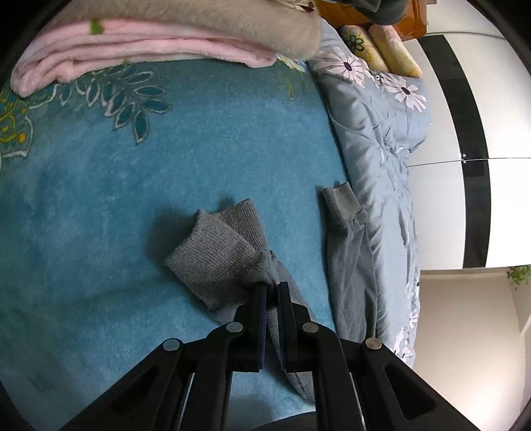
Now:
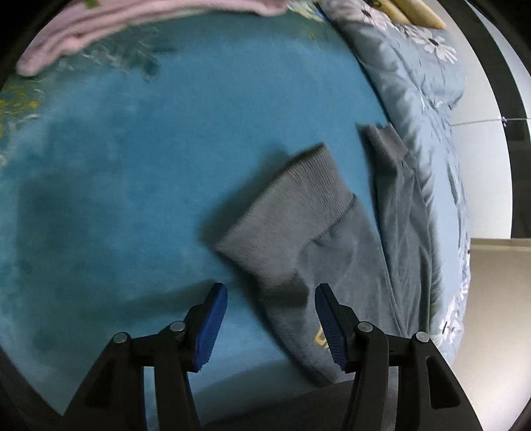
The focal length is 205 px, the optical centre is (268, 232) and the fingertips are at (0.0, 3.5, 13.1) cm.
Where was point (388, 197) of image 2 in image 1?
[337, 254]
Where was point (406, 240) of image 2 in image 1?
[352, 286]
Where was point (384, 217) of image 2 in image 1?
[332, 272]
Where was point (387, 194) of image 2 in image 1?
[336, 252]
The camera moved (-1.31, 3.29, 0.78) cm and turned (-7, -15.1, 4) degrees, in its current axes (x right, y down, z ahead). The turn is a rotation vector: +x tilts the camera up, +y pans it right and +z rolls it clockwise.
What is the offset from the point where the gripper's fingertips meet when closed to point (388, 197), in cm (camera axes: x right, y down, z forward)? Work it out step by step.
In image 1: (337, 254)
Lens distortion: too large to triangulate
Estimated depth ≈ 21.5 cm
Right of the camera ≈ 14.7 cm
Down from the camera ≈ -4.3 cm
From the fingertips = (right, down, depth) - fingertips = (14.7, -4.3, 21.5) - (0.0, 3.5, 13.1) = (14.7, -7.8, 8.4) cm
Would the fingertips close on that exact spot? no
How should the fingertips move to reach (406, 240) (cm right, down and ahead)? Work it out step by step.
In image 1: (352, 286)
Lens distortion: too large to triangulate
Estimated depth ≈ 27.1 cm
Right of the camera ≈ 21.9 cm
Down from the camera ≈ 1.2 cm
From the fingertips = (right, down, depth) - fingertips = (21.9, 1.2, 27.1) - (0.0, 3.5, 13.1) = (21.9, -2.3, 14.0) cm
Would the fingertips close on that exact spot? no
